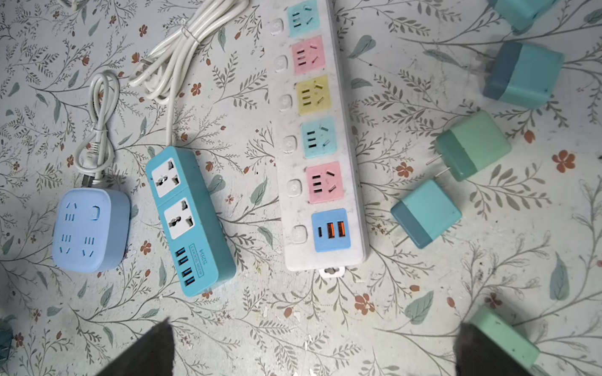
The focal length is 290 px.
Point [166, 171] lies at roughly 0.339 m from the camera.
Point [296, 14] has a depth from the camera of 0.301 m.
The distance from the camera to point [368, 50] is 0.298 m.
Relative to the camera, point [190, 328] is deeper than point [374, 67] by 0.047 m.
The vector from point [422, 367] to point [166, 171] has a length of 0.323 m.
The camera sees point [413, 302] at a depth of 0.259 m.
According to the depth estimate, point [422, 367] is 0.251 m from the camera.
